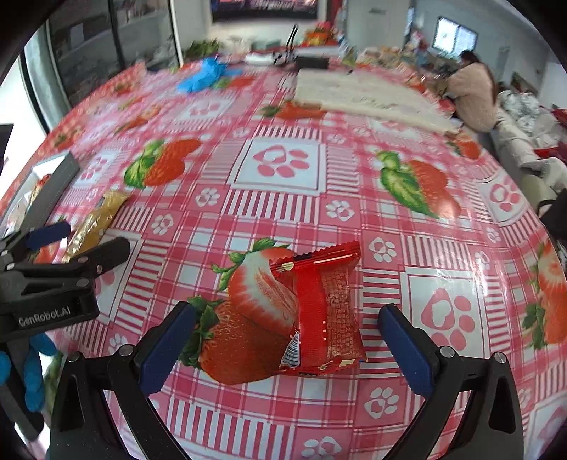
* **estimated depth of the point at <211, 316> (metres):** 0.111
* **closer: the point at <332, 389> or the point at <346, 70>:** point at <332, 389>
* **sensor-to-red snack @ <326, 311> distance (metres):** 0.087
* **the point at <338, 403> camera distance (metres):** 0.086
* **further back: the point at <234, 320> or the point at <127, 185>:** point at <127, 185>
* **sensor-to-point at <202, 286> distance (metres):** 0.120
